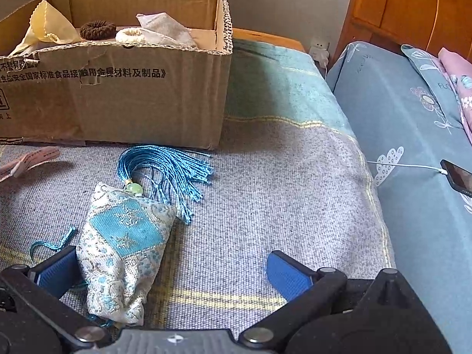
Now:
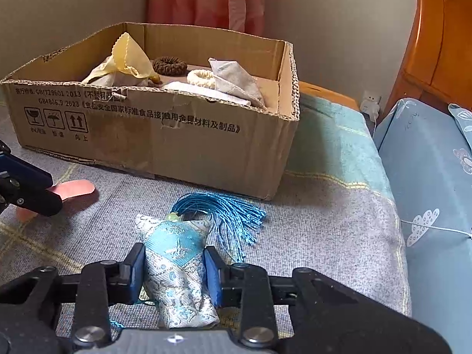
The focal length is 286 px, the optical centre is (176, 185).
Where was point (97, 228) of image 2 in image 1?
[30, 210]
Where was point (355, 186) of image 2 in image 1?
[310, 125]
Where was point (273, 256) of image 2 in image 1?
[227, 210]
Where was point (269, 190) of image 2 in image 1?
[211, 138]
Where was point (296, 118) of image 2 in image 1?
[228, 51]
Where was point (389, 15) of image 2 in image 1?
out of view
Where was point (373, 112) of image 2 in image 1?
[322, 58]
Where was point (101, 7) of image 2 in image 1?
out of view
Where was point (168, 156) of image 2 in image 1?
[94, 117]
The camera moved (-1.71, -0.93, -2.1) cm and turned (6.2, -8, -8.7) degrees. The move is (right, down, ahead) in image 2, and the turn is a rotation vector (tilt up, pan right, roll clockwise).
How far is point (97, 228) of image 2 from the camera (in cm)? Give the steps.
Same point in image 1: (30, 210)
Lens distortion: too large to triangulate
Depth: about 20.3 cm
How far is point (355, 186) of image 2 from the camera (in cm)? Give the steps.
Same point in image 1: (310, 125)
Lens distortion: too large to triangulate
Depth: about 23.5 cm
